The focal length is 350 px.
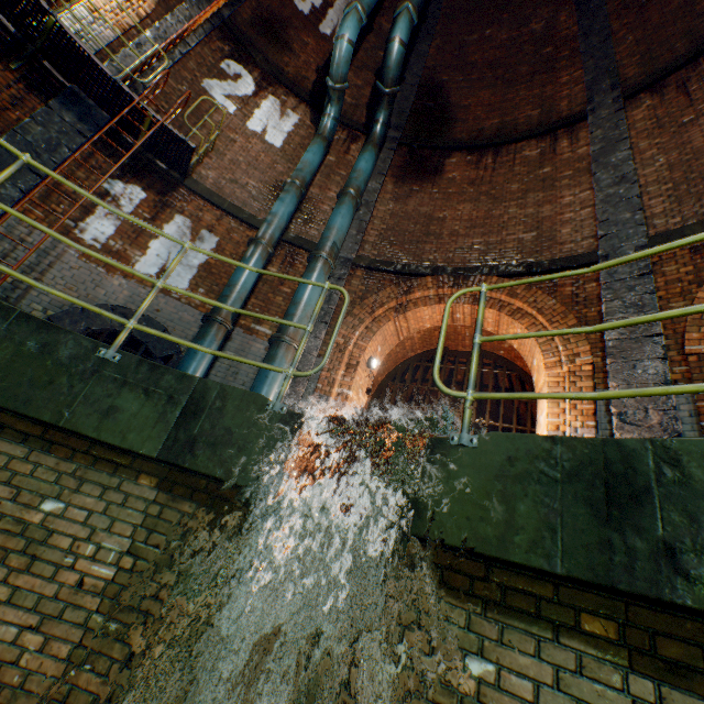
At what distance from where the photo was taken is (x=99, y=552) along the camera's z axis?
258cm

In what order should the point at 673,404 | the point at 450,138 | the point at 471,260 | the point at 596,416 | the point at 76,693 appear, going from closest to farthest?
the point at 76,693 < the point at 673,404 < the point at 596,416 < the point at 471,260 < the point at 450,138

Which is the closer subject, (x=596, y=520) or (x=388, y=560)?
(x=596, y=520)

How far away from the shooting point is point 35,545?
253cm

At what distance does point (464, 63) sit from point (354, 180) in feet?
22.2

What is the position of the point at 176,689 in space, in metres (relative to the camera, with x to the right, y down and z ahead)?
(-1.11, 2.14, 2.23)

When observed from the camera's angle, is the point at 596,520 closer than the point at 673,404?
Yes

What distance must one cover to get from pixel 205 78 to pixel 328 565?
10643 millimetres

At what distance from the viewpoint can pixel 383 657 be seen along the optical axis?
6.81 ft

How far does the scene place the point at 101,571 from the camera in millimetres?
2531

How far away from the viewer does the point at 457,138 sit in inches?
412

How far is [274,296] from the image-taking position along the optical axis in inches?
294

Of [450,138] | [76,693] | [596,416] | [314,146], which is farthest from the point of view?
[450,138]

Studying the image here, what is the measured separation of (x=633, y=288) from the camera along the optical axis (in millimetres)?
5516

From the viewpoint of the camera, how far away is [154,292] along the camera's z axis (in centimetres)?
315

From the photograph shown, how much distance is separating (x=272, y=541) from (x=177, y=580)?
70 centimetres

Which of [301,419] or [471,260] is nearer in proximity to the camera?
[301,419]

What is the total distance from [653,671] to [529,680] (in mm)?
540

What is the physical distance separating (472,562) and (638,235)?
6.46m

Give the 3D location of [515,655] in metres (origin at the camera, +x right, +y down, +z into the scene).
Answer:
(0.85, 1.58, 1.83)

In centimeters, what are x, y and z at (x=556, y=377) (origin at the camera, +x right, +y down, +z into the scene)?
(329, 42, 568)

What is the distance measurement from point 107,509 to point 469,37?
15.3 metres

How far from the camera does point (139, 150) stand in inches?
274
